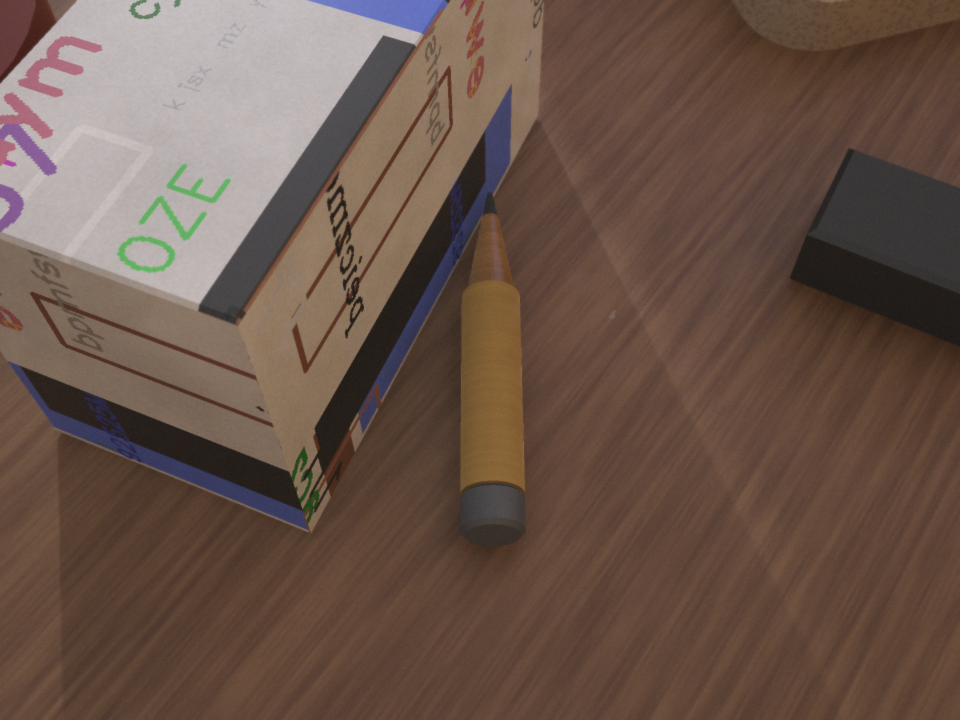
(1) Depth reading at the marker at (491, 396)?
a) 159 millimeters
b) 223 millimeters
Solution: b
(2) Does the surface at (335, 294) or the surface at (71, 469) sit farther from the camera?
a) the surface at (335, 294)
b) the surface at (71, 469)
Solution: b
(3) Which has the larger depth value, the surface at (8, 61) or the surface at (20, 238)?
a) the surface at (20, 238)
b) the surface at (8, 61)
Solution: b
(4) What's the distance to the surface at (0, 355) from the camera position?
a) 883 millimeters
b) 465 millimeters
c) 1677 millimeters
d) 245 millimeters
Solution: d
